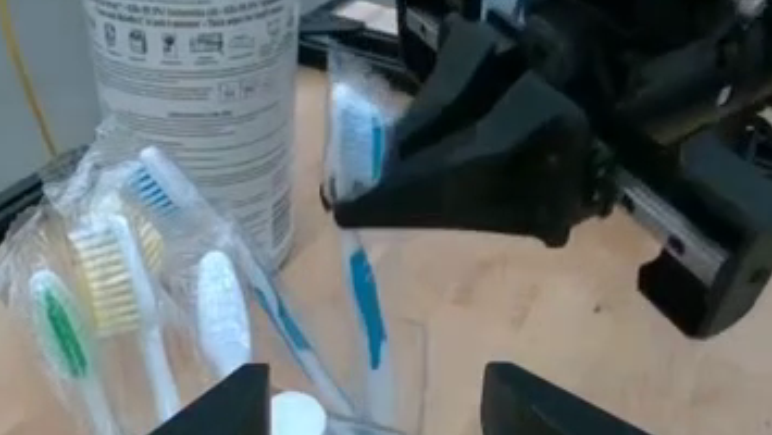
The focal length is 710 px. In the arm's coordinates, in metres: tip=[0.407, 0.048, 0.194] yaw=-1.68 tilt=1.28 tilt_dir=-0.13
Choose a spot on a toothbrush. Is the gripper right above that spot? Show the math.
Toothbrush: pixel (101, 238)
Going straight down, the gripper lands: below the image
Offset right in the image ≈ -0.060 m
Offset up in the image ≈ 0.070 m
Image right, in the arm's axes = (cos(yaw), sin(yaw)) = (cos(-1.68), sin(-1.68)) = (-0.109, -0.994)
Image up, in the arm's axes = (-sin(yaw), cos(yaw)) = (0.994, -0.109)
Move = offset right * image right + offset up * image up = -0.060 * (-0.109, -0.994) + 0.070 * (0.994, -0.109) = (0.076, 0.052) m
New position = tip + move = (0.407, 0.048) + (0.076, 0.052) = (0.483, 0.100) m
Length of the move = sqrt(0.076^2 + 0.052^2) = 0.092 m
Lined up (within 0.02 m)? 0.092 >= 0.02, so no
